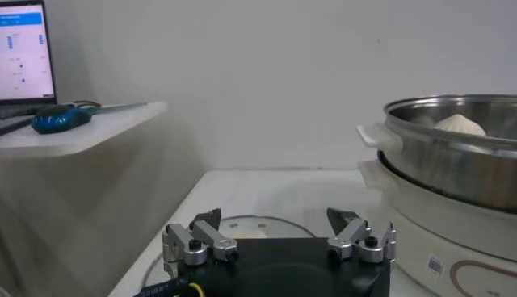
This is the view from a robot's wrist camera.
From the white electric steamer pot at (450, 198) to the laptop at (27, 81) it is eighty-eight centimetres.
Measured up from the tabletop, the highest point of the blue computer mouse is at twenty-four centimetres.
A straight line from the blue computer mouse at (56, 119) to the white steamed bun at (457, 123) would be sixty-two centimetres long.
